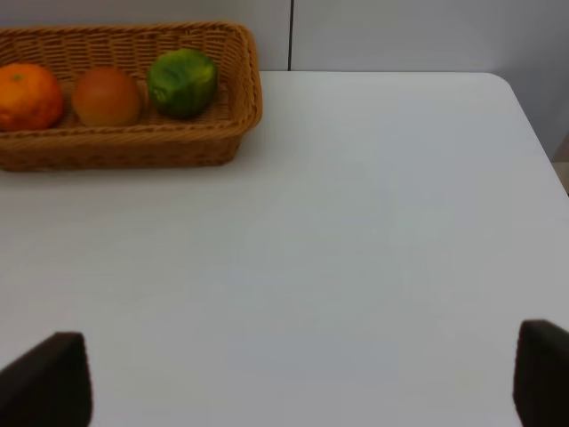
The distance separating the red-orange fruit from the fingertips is 0.446m.
